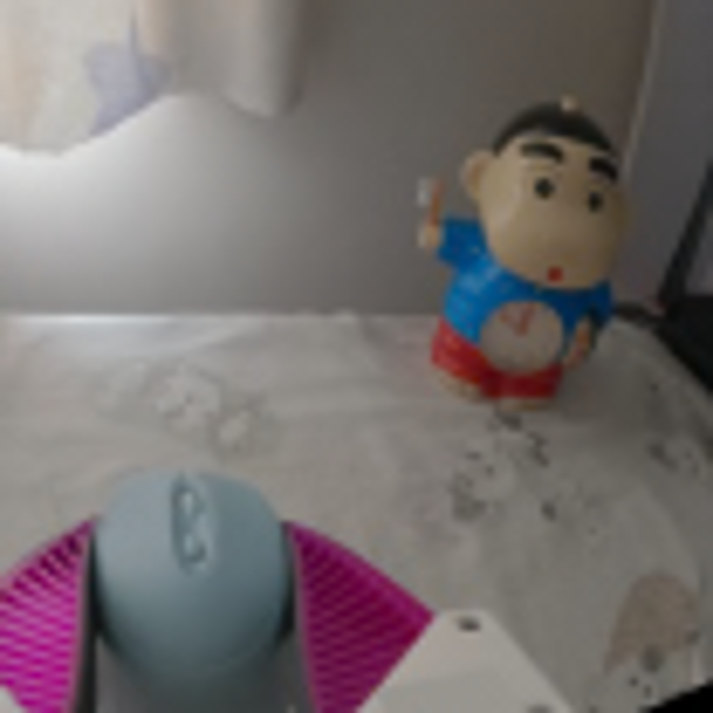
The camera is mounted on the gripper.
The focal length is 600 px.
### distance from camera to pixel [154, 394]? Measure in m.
It's about 0.403 meters away.

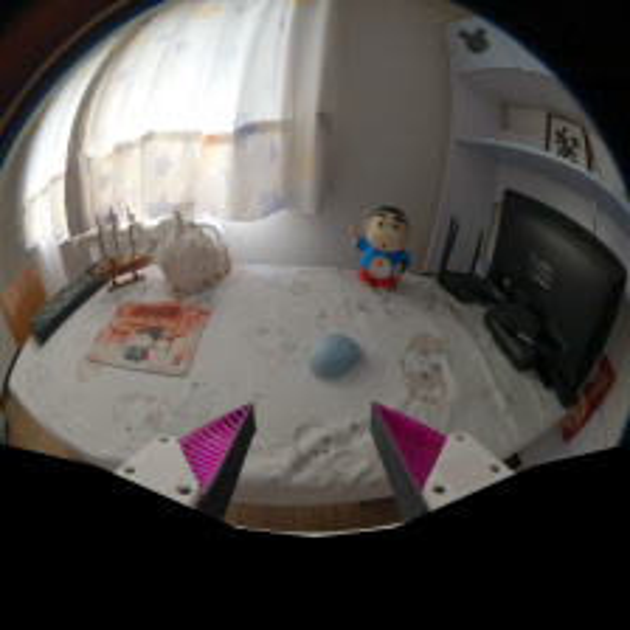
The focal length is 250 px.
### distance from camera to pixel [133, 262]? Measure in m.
It's about 0.523 meters away.

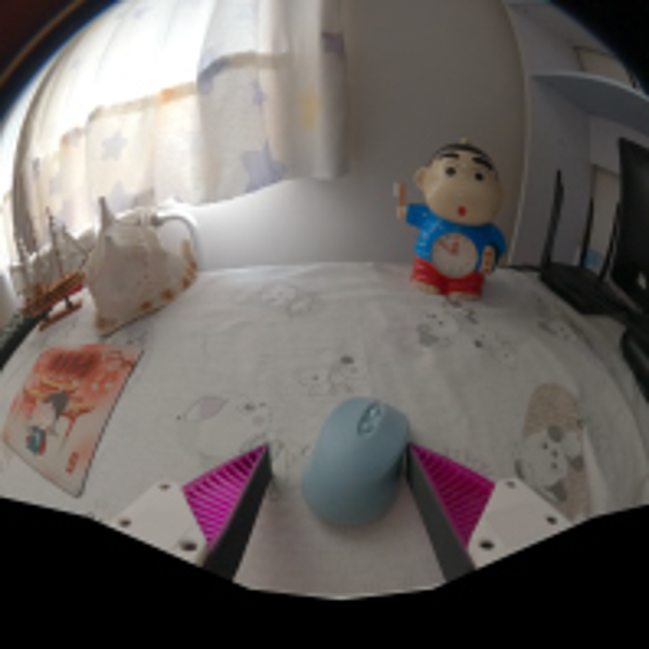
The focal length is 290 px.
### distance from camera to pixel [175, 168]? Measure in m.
It's about 0.488 meters away.

